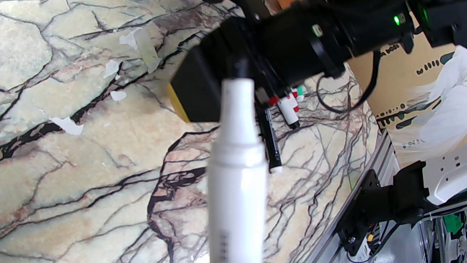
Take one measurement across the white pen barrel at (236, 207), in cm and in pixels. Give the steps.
Physical size: about 1.3 cm
Edge pixels: (208, 207), (265, 207)
Size in pixels = 265 - 208 = 57 px
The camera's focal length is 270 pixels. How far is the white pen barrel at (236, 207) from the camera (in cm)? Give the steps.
Distance from the camera = focal length * physical size / size in pixels = 270 * 1.3 / 57 = 6.2 cm
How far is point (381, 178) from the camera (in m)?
0.536
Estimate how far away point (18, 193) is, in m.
0.152
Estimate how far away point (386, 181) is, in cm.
55.5
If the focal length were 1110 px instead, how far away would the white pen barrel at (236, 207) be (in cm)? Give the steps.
Distance from the camera = focal length * physical size / size in pixels = 1110 * 1.3 / 57 = 25.3 cm
